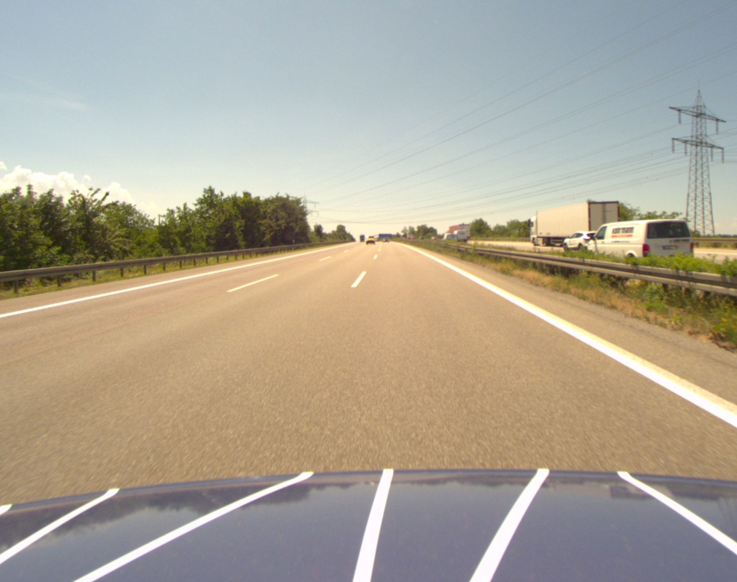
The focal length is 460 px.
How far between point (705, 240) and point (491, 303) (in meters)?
7.44

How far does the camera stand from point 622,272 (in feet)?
33.7

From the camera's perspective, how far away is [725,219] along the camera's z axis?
12.6 meters

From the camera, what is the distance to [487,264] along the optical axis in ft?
72.1

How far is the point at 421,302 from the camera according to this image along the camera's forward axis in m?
11.0

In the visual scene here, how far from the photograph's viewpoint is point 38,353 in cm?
765

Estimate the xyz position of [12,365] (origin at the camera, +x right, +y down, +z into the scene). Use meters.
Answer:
(-5.06, 1.02, 6.96)

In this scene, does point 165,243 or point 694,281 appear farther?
point 165,243

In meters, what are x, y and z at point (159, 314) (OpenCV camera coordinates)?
(-4.78, 0.50, 10.93)

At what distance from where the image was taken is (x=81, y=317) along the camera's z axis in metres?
11.0

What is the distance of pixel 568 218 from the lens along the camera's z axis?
41.7m

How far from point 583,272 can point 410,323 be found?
20.9ft

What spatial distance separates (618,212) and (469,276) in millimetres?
24714

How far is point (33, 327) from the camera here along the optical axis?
10017 millimetres

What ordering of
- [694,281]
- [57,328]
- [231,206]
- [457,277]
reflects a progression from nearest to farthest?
1. [694,281]
2. [57,328]
3. [457,277]
4. [231,206]

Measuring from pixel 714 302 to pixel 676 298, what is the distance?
0.74 meters

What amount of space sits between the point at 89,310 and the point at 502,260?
54.3 ft

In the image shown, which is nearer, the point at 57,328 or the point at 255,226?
the point at 57,328

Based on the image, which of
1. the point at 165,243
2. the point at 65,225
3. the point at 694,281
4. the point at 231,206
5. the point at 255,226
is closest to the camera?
the point at 694,281

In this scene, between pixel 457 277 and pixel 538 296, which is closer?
pixel 538 296

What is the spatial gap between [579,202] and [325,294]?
108 feet

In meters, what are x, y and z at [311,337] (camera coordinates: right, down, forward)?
(-0.93, 0.74, 7.79)

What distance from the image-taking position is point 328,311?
10251 millimetres
